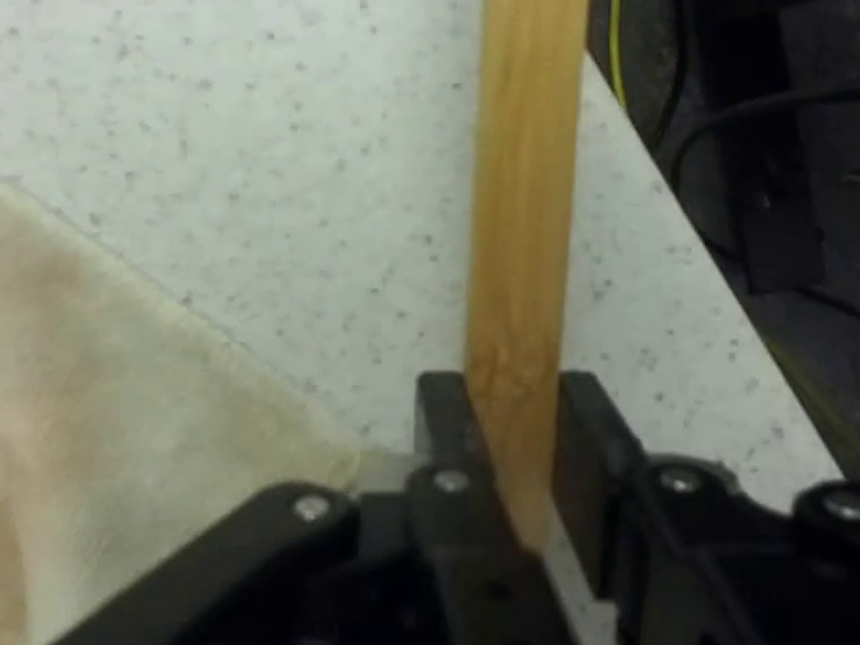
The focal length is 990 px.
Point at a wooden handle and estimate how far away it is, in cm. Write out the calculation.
Position in the image: (523, 213)
Edge pixels: (475, 180), (572, 186)
Span in pixels = √((572 − 475)² + (186 − 180)²) = 97 px
Actual span ≈ 1.6 cm
Distance from the camera = focal length × actual span ÷ span in pixels = 990 × 1.6 ÷ 97 = 16.3 cm
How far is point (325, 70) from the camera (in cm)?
20.3
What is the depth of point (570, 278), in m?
0.21
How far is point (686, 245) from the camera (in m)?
0.20
